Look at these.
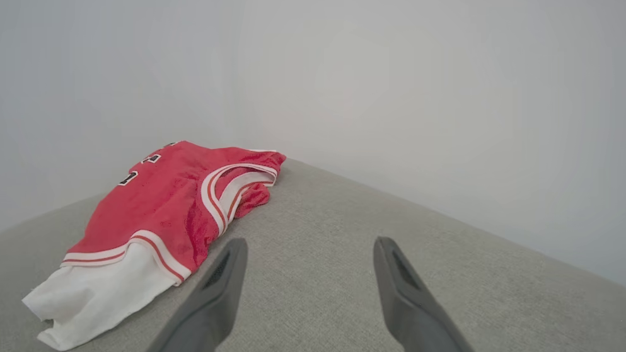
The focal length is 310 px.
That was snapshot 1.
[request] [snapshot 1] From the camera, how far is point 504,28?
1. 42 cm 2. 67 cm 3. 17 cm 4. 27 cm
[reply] 1
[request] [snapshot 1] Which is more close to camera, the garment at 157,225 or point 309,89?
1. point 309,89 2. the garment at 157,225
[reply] 2
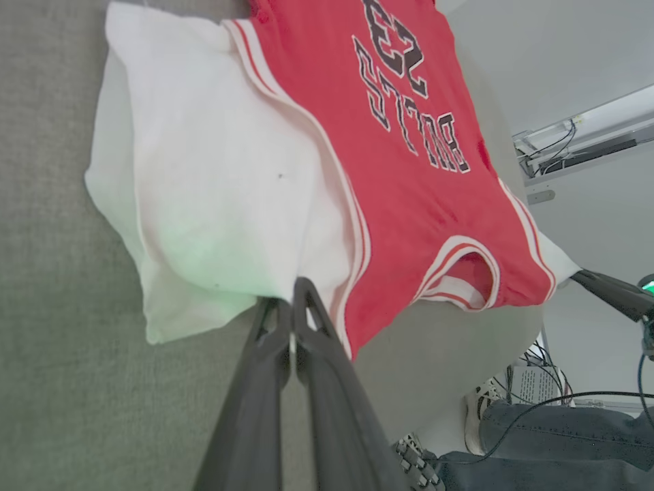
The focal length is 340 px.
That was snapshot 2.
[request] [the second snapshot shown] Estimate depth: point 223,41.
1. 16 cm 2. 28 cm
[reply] 1
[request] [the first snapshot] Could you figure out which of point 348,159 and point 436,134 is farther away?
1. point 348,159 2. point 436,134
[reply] 1
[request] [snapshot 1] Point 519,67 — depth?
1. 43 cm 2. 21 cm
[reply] 1
